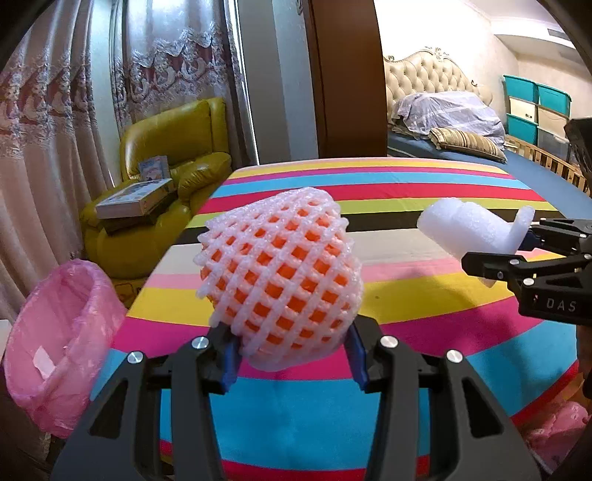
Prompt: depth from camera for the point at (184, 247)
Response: 31.0 cm.

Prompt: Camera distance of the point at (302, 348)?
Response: 9.3 cm.

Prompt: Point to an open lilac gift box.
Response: I can't answer that: there isn't an open lilac gift box in the photo.

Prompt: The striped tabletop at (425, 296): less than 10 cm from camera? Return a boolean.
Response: False

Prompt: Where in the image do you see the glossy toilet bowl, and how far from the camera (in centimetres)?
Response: I'd need a view that shows the glossy toilet bowl, and this one doesn't.

